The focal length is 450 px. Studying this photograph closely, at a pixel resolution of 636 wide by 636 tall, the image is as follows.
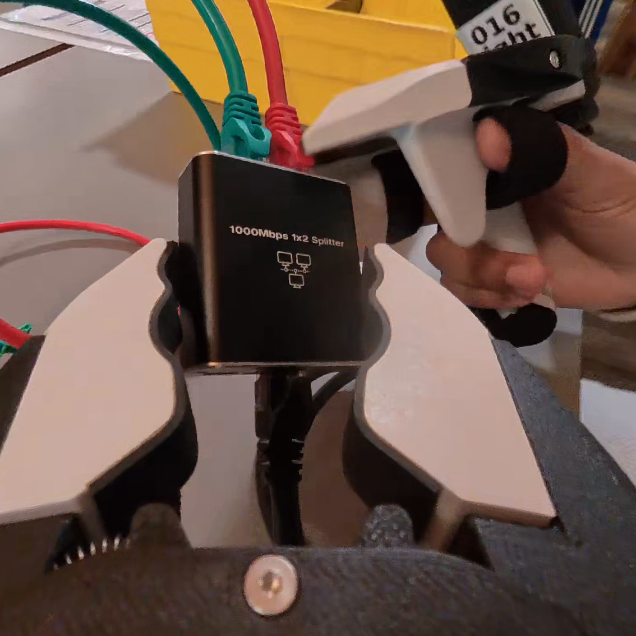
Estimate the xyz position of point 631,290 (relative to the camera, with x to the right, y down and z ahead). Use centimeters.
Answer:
(14.1, -1.5, 22.1)

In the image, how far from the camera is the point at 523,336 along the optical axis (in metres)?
0.229

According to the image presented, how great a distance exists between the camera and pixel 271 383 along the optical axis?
12.7 cm

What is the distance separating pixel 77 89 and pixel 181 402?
494 mm

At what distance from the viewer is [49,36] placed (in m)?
0.524

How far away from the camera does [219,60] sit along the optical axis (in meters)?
0.389

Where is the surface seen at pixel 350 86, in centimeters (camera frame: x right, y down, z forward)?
(2.5, -19.2, 35.9)

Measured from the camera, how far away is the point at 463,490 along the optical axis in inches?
2.68

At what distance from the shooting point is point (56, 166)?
1.119 ft

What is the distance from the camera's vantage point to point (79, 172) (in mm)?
338

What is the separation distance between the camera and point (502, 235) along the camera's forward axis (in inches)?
7.84

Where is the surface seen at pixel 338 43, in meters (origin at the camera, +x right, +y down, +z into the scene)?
(0.014, -0.215, 0.335)

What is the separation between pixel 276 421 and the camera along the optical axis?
0.408ft

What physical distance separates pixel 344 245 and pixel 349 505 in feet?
0.387
